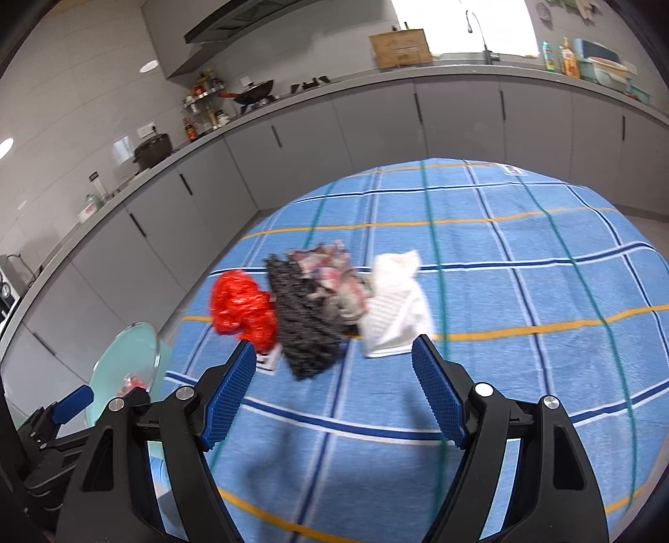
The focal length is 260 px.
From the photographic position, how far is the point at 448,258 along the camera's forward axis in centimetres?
24.4

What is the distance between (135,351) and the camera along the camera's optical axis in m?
0.363

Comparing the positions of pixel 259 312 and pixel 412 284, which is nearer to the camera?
pixel 412 284

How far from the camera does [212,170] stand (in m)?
1.431

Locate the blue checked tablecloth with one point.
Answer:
(522, 293)

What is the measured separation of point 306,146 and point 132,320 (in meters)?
1.356

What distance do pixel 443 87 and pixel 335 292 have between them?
1.229 m

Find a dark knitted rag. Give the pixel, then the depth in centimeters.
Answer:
(303, 326), 18.1 centimeters

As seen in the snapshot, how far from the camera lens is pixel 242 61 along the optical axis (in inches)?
57.70

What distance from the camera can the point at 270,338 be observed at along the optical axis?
0.714 feet

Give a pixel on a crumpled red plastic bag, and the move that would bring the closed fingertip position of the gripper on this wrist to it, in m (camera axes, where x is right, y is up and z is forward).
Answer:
[240,307], offset (-0.084, 0.006, 0.095)

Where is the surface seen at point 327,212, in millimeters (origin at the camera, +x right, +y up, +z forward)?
(-6, 90, 369)

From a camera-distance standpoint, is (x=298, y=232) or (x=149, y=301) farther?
(x=149, y=301)

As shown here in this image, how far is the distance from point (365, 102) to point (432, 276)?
3.969 ft

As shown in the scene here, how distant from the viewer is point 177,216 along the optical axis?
4.106ft

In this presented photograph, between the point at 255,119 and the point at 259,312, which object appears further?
the point at 255,119

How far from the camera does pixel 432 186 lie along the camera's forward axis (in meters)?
0.347

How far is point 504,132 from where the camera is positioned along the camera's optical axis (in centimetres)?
90.7

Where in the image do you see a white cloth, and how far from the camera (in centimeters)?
(395, 318), 18.4 centimeters

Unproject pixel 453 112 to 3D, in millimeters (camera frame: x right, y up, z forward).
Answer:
(582, 778, 958)

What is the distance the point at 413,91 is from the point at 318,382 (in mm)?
1287
